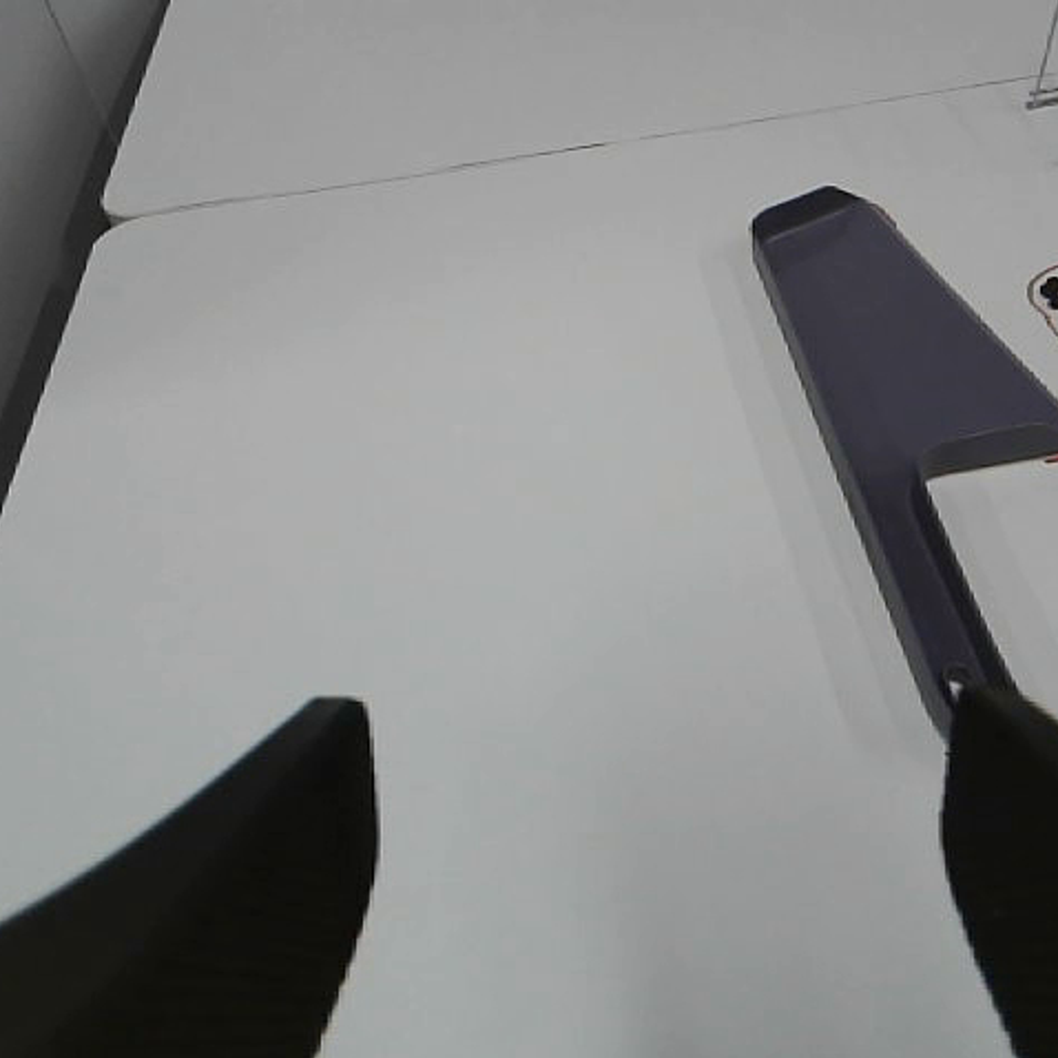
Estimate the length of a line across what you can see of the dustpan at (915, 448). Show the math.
Actual span ~ 10.8 cm
Edge pixels: (837, 479), (1054, 396)
Span in the image = sqrt((1054 - 837)**2 + (479 - 396)**2) = 232 px
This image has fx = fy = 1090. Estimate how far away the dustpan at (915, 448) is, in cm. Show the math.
Distance from the camera = focal length * actual span / span in the image = 1090 * 10.8 / 232 = 50.7 cm
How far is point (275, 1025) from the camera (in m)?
0.09
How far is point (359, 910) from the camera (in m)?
0.12
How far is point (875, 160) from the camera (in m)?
0.62
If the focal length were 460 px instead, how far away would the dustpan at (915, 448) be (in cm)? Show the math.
Distance from the camera = focal length * actual span / span in the image = 460 * 10.8 / 232 = 21.4 cm
